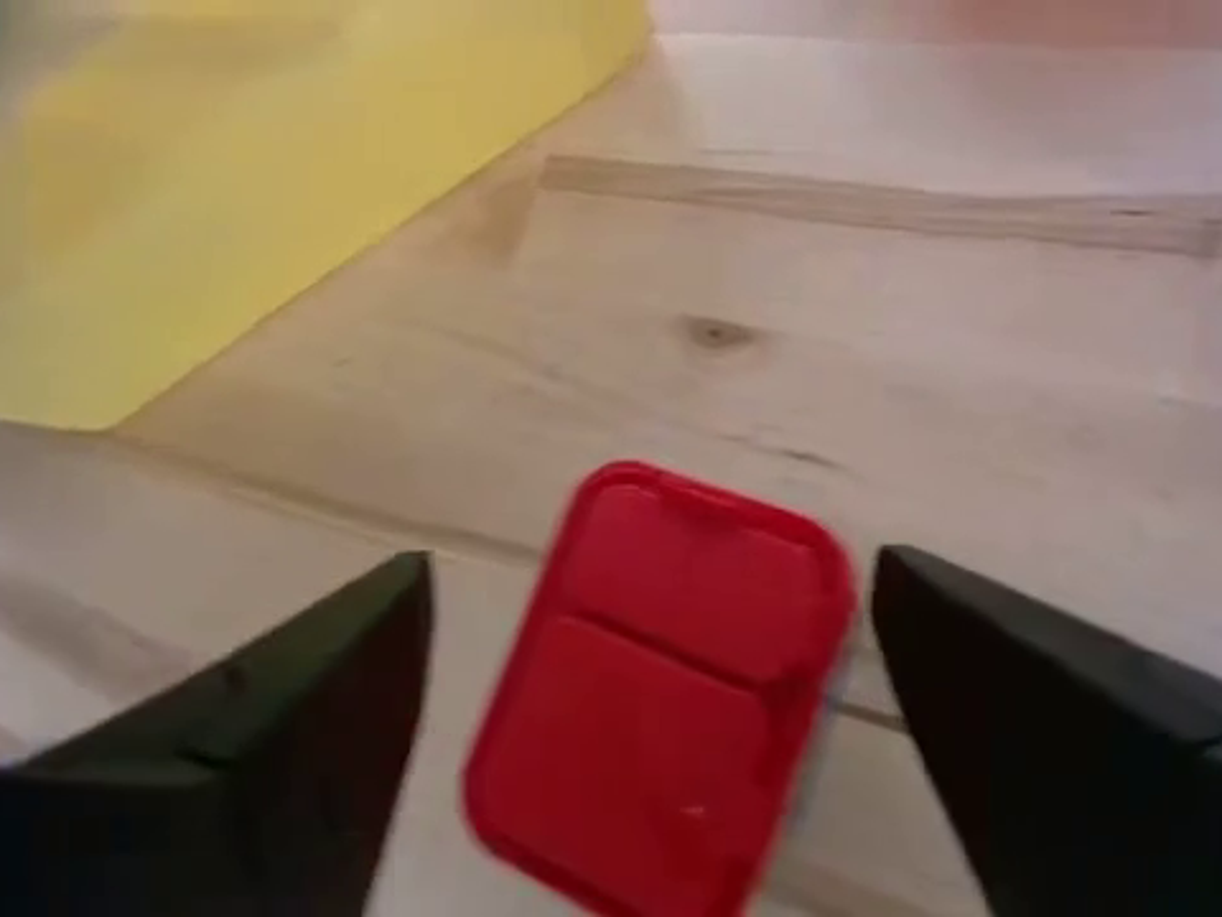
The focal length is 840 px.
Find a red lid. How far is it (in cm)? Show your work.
Pixel: (640, 742)
Edge pixels: (515, 648), (800, 750)
Span in the image = sqrt((800 - 515)^2 + (750 - 648)^2) = 303 px
Actual span: about 4.5 cm
Depth = focal length * actual span / span in the image = 840 * 4.5 / 303 = 12.5 cm
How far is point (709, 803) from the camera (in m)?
0.117
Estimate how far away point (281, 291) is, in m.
0.264
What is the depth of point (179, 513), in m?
0.266
